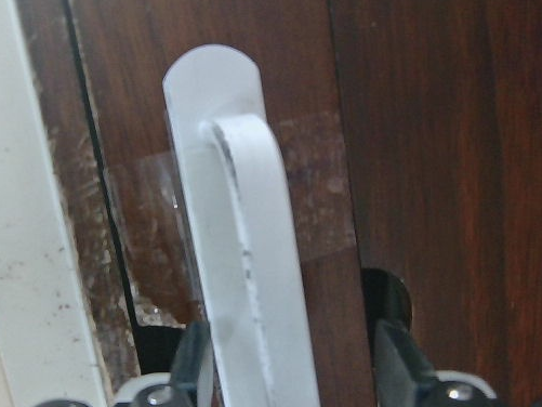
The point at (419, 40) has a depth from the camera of 17.9 centimeters.
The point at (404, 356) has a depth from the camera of 12.3 centimeters.
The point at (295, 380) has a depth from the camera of 13.7 centimeters.
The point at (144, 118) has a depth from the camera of 15.2 centimeters.
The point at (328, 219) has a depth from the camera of 17.5 centimeters.
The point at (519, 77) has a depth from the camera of 19.3 centimeters.
